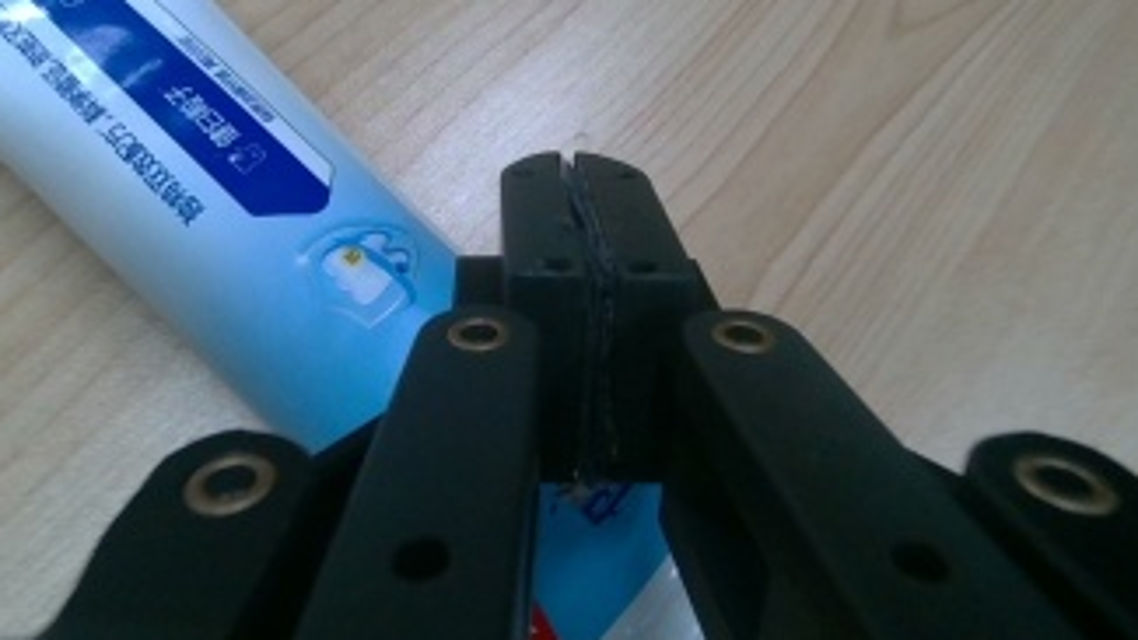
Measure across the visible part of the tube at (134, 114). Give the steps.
Real size: about 4.3 cm
Opposite edges: (50, 205), (224, 18)
Size in pixels = sqrt((224 - 50)^2 + (205 - 18)^2) = 255 px
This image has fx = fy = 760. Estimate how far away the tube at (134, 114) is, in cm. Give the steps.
Distance from the camera = focal length * real size / size in pixels = 760 * 4.3 / 255 = 12.8 cm
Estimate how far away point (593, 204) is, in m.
0.101
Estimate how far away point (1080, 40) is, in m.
0.185
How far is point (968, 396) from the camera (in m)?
0.143
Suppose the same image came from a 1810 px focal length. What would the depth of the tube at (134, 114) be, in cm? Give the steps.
Distance from the camera = focal length * real size / size in pixels = 1810 * 4.3 / 255 = 30.5 cm
